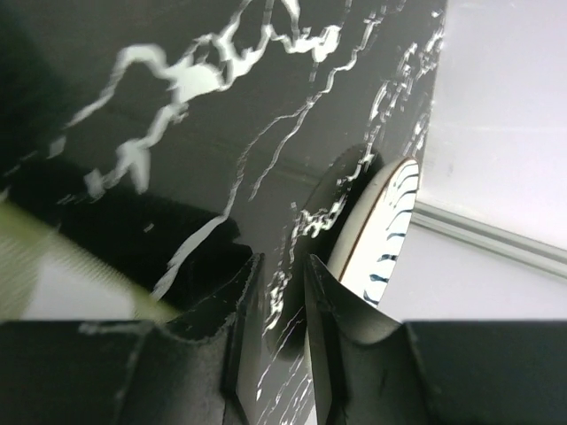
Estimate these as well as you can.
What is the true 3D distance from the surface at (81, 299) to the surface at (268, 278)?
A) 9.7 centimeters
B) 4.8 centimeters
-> A) 9.7 centimeters
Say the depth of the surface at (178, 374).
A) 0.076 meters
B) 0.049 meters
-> B) 0.049 meters
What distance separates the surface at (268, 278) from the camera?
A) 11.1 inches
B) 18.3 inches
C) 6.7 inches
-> C) 6.7 inches
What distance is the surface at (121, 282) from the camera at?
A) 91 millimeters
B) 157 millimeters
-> A) 91 millimeters
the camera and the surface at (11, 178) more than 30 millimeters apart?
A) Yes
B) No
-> A) Yes
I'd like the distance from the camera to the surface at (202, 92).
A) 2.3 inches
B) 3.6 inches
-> B) 3.6 inches
